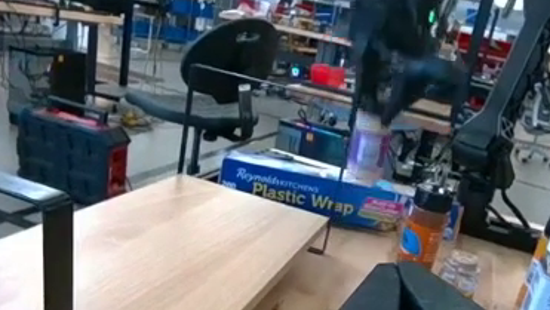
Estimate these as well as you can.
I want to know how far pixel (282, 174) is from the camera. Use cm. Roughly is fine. Roughly 67cm
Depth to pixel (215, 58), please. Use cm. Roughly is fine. Roughly 165cm
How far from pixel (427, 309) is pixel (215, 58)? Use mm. Roughly 1625mm
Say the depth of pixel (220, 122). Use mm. Roughly 1806mm
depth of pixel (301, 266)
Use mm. Roughly 520mm
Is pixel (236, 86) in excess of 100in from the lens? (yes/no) No
